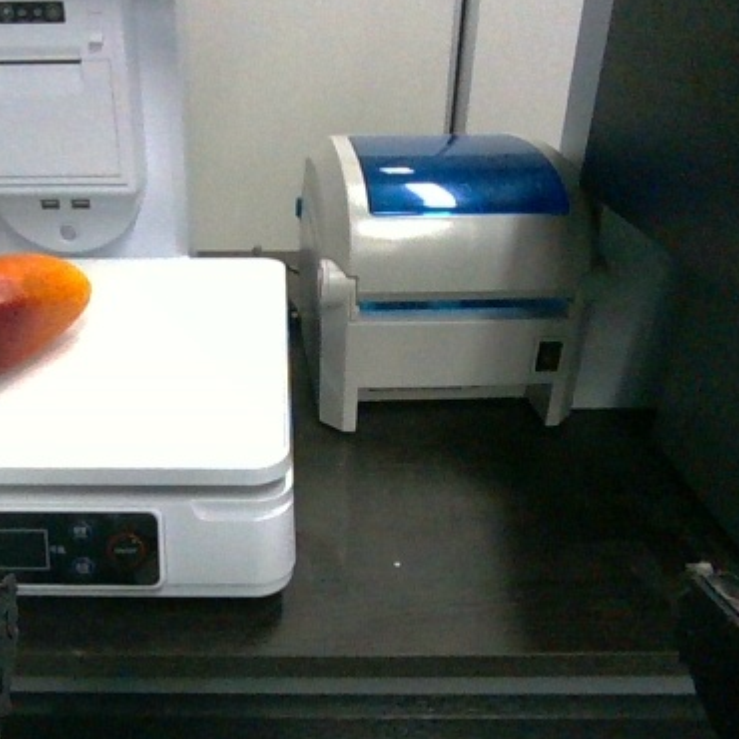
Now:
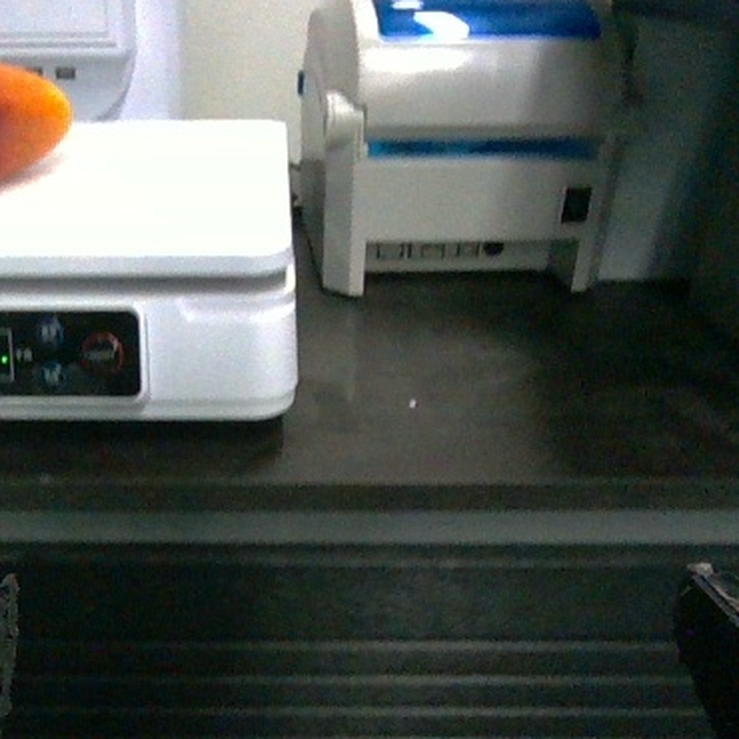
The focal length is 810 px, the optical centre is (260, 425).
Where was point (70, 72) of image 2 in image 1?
[85, 203]
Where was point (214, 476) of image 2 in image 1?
[223, 648]
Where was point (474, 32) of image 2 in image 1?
[455, 205]
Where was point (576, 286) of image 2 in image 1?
[549, 422]
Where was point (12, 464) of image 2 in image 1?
[47, 634]
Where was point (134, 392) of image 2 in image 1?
[154, 580]
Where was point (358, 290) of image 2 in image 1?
[351, 428]
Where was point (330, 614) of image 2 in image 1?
out of view
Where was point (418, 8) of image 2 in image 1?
[404, 176]
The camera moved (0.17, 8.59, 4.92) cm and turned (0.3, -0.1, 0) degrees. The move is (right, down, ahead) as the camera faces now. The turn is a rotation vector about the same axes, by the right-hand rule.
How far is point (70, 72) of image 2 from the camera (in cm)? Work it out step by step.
Match in image 1: (85, 203)
Lens distortion: small
Without the rotation = (85, 203) rotated by (-0.3, 0.1, 0) degrees = (87, 208)
Parallax in y = 208 − 72 = 136 px
Pixels from centre = 208 − 425 = -217 px
Depth = (focal length × move down − pixels from centre × move ahead) ÷ parallax = (810 × 8.59 − (-217) × 4.92) ÷ 136 = (6957.9 − (-1067.64)) ÷ 136 = 8025.54 ÷ 136 = 59.0 cm
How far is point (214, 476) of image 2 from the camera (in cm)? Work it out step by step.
Match in image 1: (223, 648)
Lens distortion: small
Without the rotation = (223, 648) rotated by (-0.3, 0.1, 0) degrees = (224, 653)
Parallax in y = 653 − 476 = 177 px
Pixels from centre = 653 − 425 = 228 px
Depth = (focal length × move down − pixels from centre × move ahead) ÷ parallax = (810 × 8.59 − 228 × 4.92) ÷ 177 = (6957.9 − 1121.76) ÷ 177 = 5836.14 ÷ 177 = 33.0 cm
